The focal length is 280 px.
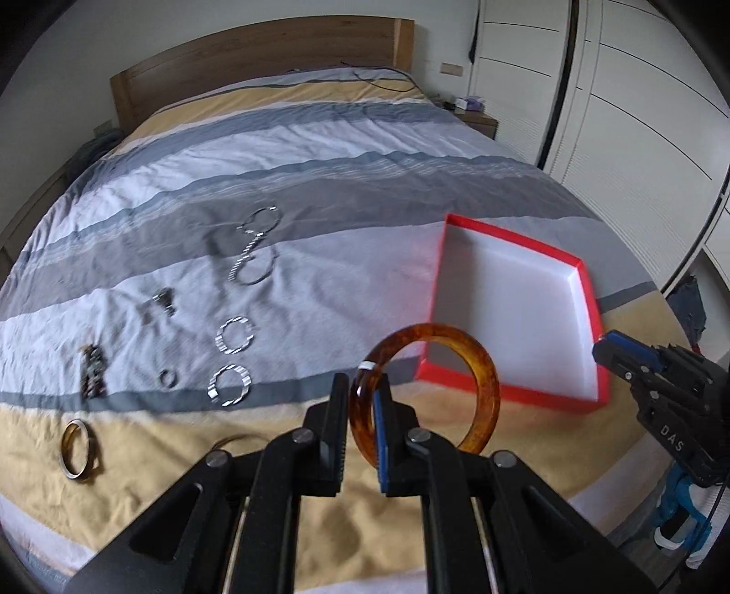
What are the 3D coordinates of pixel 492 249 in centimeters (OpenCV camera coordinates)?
(16.9, -7.5, 32.8)

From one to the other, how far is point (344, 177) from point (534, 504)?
0.498 metres

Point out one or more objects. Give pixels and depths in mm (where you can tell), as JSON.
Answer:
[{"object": "bedspread", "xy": [320, 192], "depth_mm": 417}, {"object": "red box", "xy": [589, 293], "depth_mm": 254}, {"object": "amber bangle", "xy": [484, 366]}]

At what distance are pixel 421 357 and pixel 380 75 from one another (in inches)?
58.14

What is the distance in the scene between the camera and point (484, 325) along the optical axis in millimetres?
273

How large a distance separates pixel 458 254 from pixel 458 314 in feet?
0.295

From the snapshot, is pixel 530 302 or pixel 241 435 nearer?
pixel 241 435

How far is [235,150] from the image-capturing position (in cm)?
57.0

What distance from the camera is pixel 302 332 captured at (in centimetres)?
26.6

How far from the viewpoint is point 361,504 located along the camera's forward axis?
0.574 feet

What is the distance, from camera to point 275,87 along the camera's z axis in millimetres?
958

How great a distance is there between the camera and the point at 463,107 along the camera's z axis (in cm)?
135.0

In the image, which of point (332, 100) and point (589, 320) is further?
point (332, 100)

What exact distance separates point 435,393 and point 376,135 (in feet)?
2.082

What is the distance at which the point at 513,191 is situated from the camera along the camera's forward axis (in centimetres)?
45.6

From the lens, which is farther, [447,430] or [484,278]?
[484,278]

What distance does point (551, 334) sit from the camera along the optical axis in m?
0.268

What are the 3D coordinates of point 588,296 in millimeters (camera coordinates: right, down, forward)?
(274, -14, 255)
